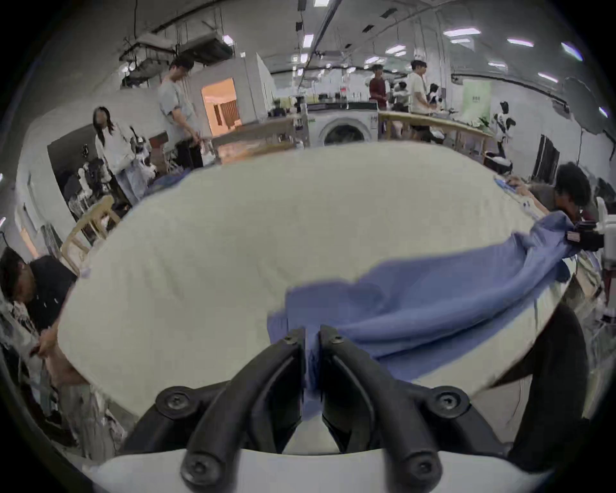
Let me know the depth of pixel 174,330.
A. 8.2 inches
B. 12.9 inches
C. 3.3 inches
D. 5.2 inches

A

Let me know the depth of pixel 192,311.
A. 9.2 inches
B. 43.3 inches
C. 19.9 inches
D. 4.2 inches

A

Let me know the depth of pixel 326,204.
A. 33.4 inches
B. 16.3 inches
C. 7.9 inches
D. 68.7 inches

B

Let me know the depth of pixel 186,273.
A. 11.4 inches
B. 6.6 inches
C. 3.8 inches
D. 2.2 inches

A

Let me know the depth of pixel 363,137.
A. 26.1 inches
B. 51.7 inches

B

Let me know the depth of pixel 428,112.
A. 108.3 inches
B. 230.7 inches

A

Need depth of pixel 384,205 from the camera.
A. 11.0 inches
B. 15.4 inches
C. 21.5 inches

B

